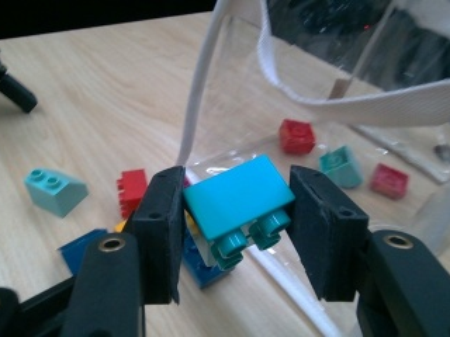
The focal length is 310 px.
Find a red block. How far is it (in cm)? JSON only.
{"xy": [296, 132], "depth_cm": 32.6}
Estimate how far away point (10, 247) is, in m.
0.224
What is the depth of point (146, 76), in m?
0.435
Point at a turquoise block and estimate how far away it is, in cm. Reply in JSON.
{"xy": [58, 191], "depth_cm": 23.1}
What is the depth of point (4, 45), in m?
0.455
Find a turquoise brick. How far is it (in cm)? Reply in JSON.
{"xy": [235, 201], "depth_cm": 9.1}
